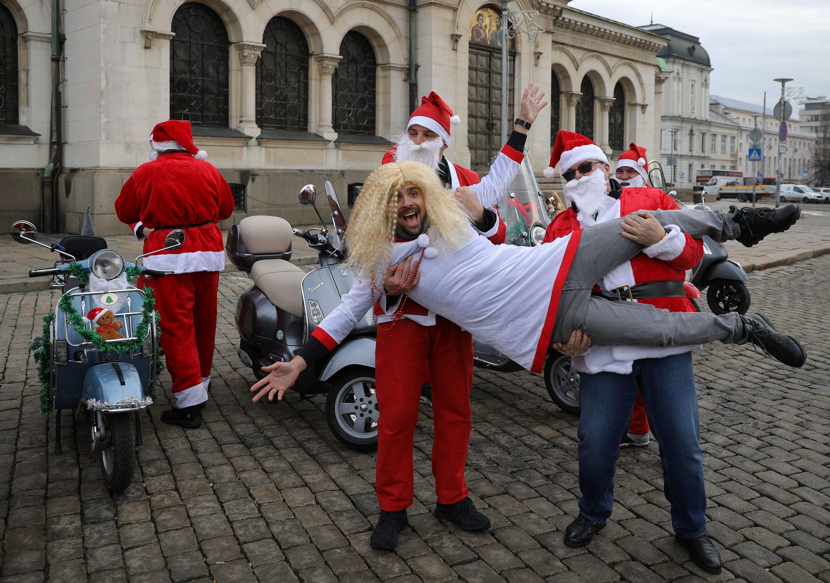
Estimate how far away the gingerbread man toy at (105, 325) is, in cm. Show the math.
Edges: (92, 308), (121, 338)
Actual span ≈ 21.9 cm
Apparent span = sqrt((121 - 92)^2 + (338 - 308)^2) = 42 px
Focal length ≈ 750 px
Distance from the camera = focal length * actual span / apparent span = 750 * 21.9 / 42 = 391.1 cm
